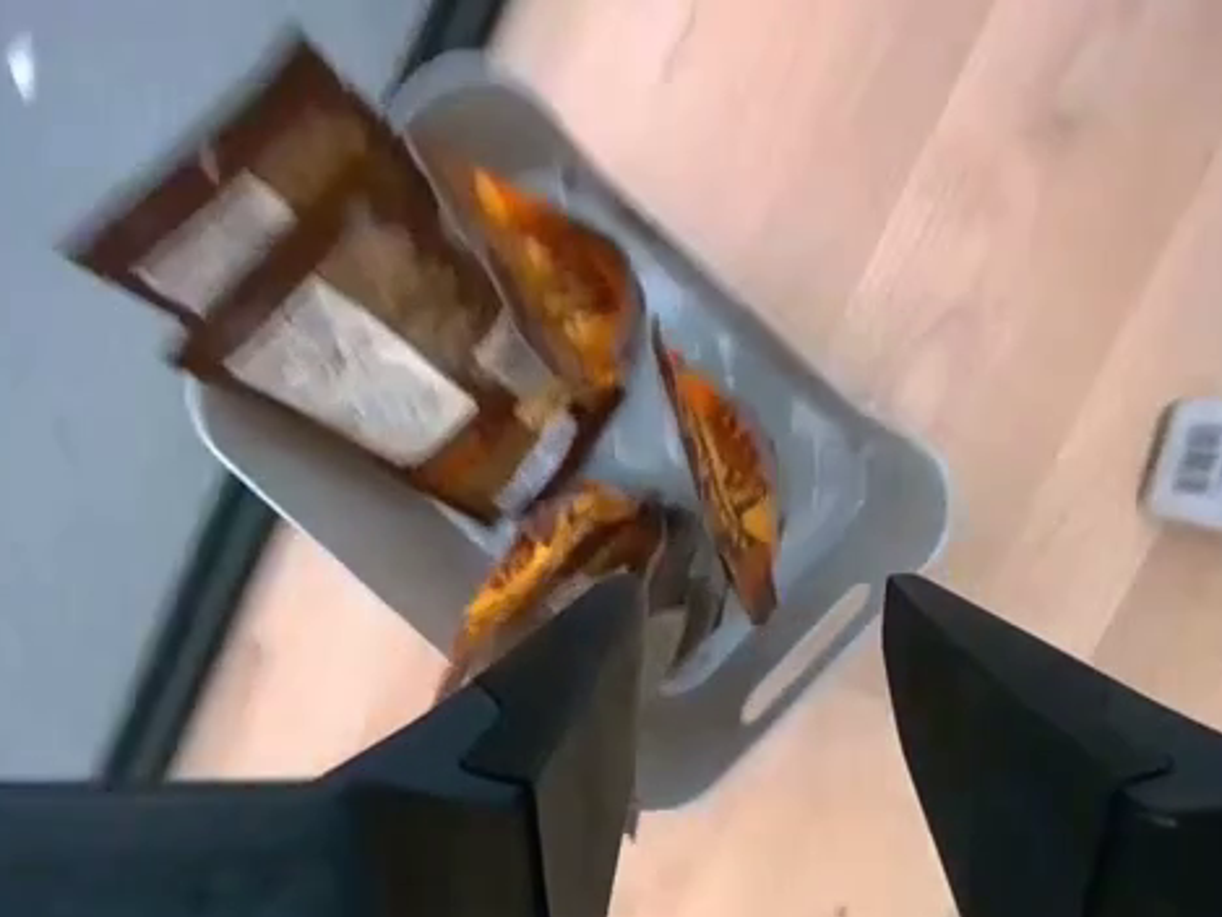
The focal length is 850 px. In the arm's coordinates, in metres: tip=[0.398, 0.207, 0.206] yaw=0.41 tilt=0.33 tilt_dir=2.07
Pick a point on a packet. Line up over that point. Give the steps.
Packet: at (725, 454)
Going straight down, the gripper lands at: (738, 542)
Error right in the image ≈ -0.003 m
Error up in the image ≈ 0.023 m
Image right, in the arm's axes = (cos(yaw), sin(yaw)) = (cos(0.41), sin(0.41)) = (0.917, 0.399)
Image up, in the arm's axes = (-sin(yaw), cos(yaw)) = (-0.399, 0.917)
Move = error right · image right + error up · image up = -0.003 · (0.917, 0.399) + 0.023 · (-0.399, 0.917) = (-0.012, 0.020) m
New position = tip + move = (0.398, 0.207) + (-0.012, 0.020) = (0.386, 0.227) m
Distance to move = √((-0.012)² + 0.020²) = 0.023 m
Lined up already (within 0.02 m)? 0.023 ≥ 0.02, so no
